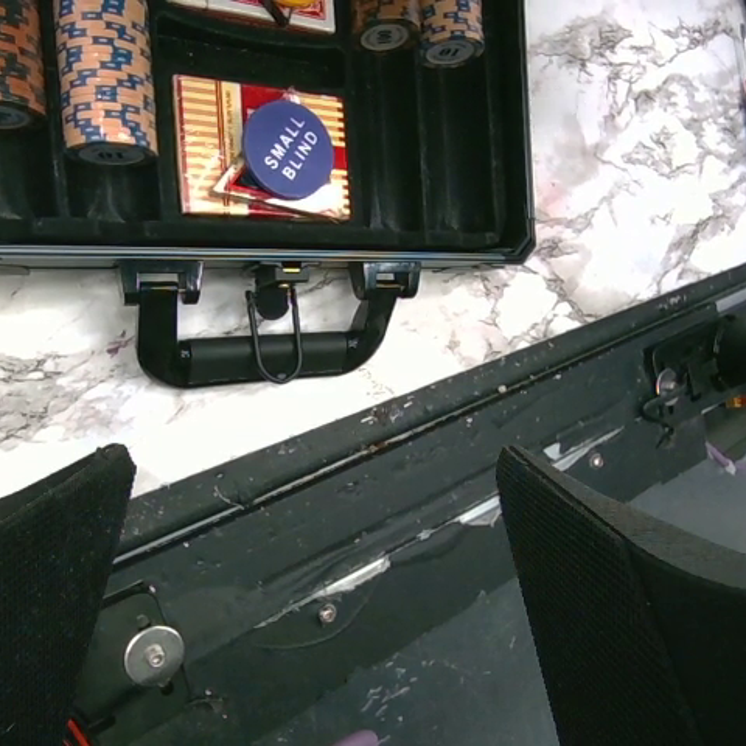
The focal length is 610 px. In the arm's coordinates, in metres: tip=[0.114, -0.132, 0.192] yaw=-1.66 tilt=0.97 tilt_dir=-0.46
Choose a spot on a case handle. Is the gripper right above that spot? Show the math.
Case handle: at (266, 355)
Spot straight below the gripper: (158, 417)
Gap right in the picture ≈ 0.050 m
Gap up in the picture ≈ 0.033 m
Picture right, in the arm's axes = (cos(yaw), sin(yaw)) = (cos(-1.66), sin(-1.66)) = (-0.089, -0.996)
Picture up, in the arm's axes = (-sin(yaw), cos(yaw)) = (0.996, -0.089)
Move = gap right × picture right + gap up × picture up = 0.050 × (-0.089, -0.996) + 0.033 × (0.996, -0.089) = (0.028, -0.053) m
Target = tip + move = (0.114, -0.132) + (0.028, -0.053) = (0.142, -0.185) m
Distance to move = √(0.028² + (-0.053)²) = 0.060 m
Lined up (within 0.02 m)? 0.060 ≥ 0.02, so no
